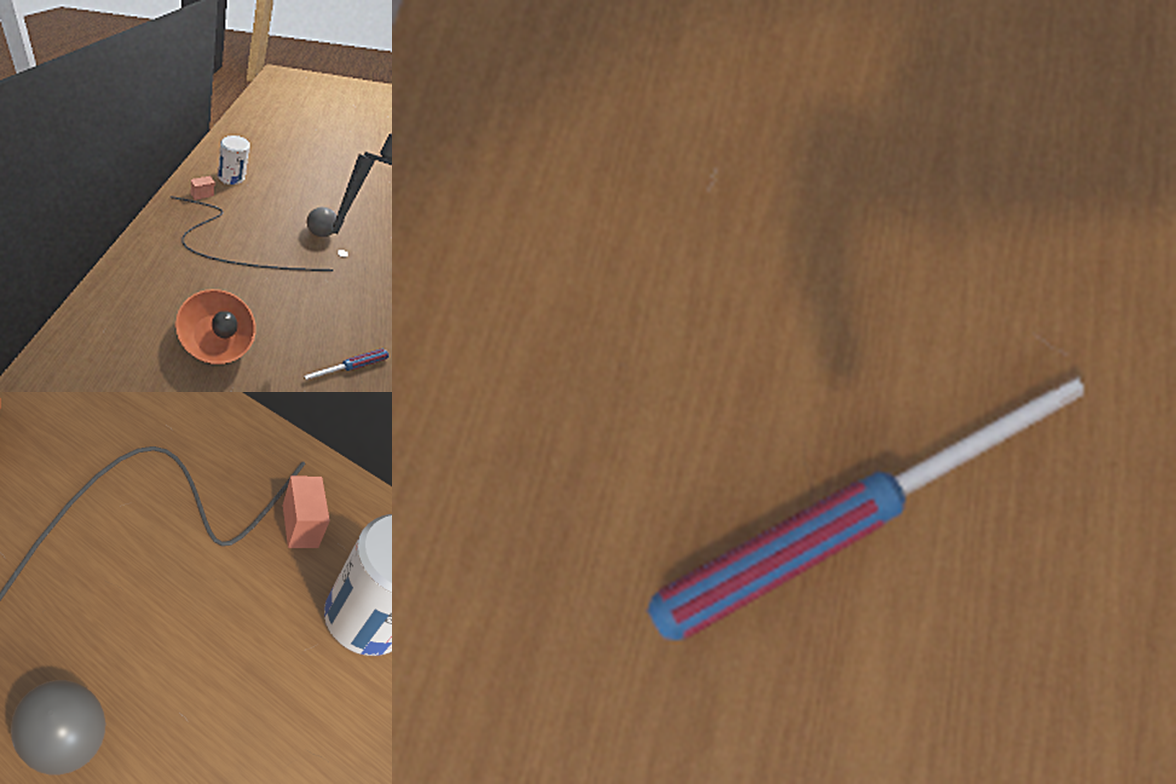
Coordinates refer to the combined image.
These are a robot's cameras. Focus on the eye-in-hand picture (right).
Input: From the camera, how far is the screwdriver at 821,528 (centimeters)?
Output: 31.6
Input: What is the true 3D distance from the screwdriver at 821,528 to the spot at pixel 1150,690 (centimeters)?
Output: 11.1
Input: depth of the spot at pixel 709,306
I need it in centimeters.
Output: 36.3
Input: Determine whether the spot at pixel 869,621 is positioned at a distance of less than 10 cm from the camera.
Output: nope
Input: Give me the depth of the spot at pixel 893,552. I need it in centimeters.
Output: 32.8
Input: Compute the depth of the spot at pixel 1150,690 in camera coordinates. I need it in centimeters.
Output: 30.7
